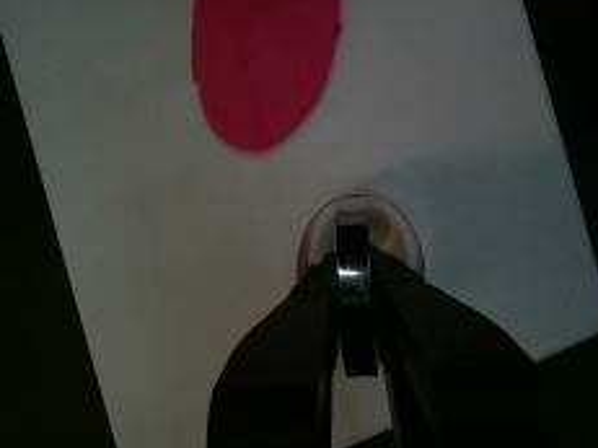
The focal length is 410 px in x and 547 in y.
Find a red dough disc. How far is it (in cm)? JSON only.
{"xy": [270, 29], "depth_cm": 21.2}
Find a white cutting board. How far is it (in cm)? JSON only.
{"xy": [441, 76], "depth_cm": 21.3}
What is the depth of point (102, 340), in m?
0.23
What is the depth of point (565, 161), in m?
0.21
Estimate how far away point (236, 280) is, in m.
0.22
